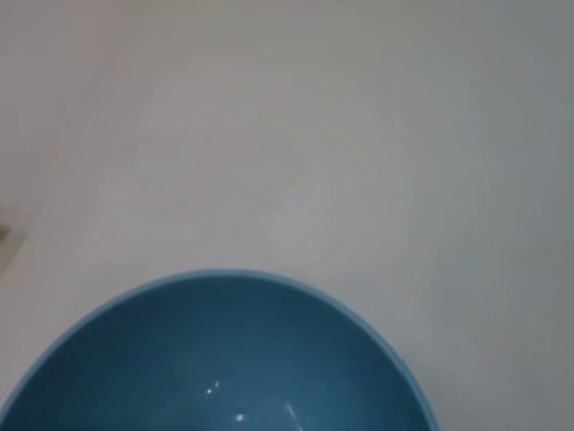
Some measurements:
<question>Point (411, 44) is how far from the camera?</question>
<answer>~37.3cm.</answer>
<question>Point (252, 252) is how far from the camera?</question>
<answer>~28.8cm.</answer>
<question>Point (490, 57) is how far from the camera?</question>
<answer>~35.9cm.</answer>
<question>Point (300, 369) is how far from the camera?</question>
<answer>~22.8cm.</answer>
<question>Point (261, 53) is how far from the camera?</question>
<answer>~38.0cm.</answer>
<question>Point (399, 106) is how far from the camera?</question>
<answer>~34.1cm.</answer>
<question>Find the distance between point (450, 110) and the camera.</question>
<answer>~33.5cm.</answer>
